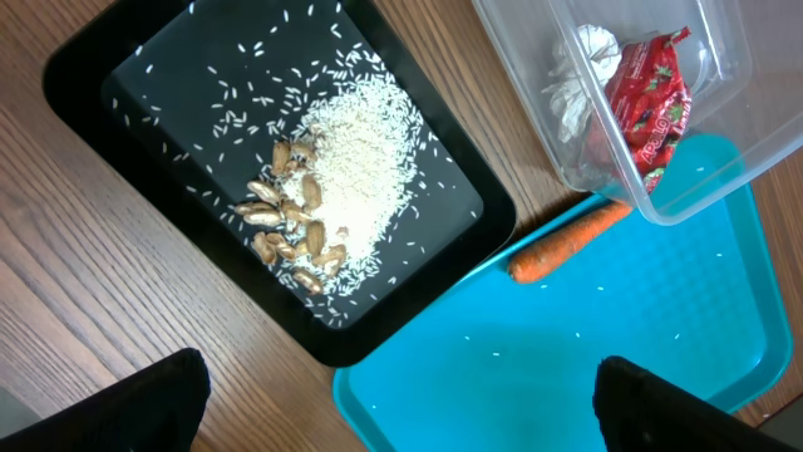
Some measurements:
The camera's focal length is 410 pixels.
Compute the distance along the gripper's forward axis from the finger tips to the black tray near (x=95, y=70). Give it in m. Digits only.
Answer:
0.204
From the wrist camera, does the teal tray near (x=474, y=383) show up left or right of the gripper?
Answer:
right
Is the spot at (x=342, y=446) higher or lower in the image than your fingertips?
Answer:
Lower
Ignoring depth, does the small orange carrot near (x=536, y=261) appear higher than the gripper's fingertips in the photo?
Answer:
Yep
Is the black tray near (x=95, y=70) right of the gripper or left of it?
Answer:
left
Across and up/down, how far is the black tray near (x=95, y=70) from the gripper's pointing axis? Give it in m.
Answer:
0.196 left / 0.048 up
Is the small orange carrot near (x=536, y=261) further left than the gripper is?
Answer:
Nope
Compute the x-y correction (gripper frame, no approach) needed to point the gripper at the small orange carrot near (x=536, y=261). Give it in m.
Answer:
0.107 right / 0.097 down
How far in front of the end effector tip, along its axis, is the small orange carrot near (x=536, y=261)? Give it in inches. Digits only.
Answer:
8.3
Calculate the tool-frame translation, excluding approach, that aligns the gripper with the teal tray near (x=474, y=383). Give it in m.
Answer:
0.067 right / 0.222 down
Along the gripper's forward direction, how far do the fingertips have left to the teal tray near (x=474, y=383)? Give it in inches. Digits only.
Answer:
8.0
